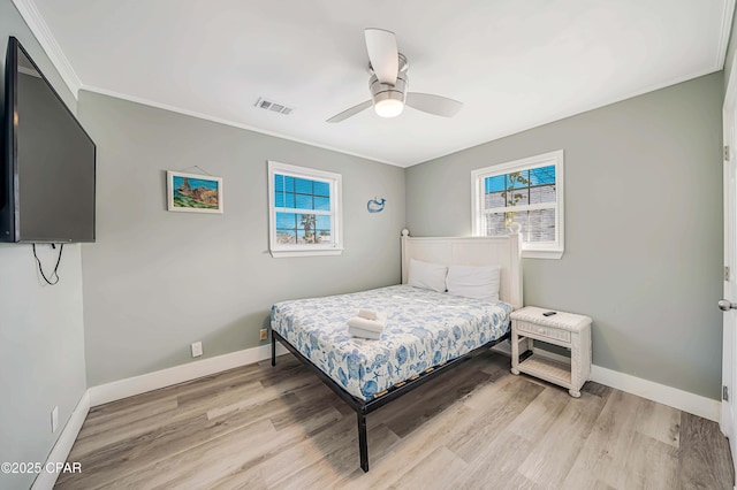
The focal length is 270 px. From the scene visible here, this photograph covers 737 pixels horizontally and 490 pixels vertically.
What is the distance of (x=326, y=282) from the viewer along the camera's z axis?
140 inches

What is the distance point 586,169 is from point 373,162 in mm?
2548

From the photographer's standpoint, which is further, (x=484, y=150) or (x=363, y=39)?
(x=484, y=150)

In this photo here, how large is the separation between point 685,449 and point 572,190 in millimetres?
2073

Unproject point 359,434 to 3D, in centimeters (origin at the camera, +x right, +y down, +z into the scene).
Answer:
(-5, 110, 158)

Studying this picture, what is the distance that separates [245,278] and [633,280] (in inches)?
144

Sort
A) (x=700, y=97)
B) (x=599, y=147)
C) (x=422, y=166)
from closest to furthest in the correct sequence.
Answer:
(x=700, y=97), (x=599, y=147), (x=422, y=166)

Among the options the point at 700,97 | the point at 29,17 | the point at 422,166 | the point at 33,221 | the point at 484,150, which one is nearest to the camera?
the point at 33,221

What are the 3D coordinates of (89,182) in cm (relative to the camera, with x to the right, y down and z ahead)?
(-187, -42, 183)

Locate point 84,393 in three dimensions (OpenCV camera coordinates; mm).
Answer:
(-2175, 1143, 2094)

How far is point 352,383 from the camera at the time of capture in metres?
1.63

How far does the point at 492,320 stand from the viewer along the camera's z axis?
2559 mm

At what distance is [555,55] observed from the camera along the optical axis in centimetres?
183

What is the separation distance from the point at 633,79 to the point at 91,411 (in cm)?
495

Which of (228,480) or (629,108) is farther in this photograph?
(629,108)

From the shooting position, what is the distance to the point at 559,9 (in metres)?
1.47

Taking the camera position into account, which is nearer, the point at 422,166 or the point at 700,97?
the point at 700,97

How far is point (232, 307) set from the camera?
9.34 feet

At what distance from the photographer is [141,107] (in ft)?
7.88

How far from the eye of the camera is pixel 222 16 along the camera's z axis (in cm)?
151

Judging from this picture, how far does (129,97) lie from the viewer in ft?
7.64

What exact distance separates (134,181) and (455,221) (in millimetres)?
3527

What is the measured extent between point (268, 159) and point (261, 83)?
1045 millimetres
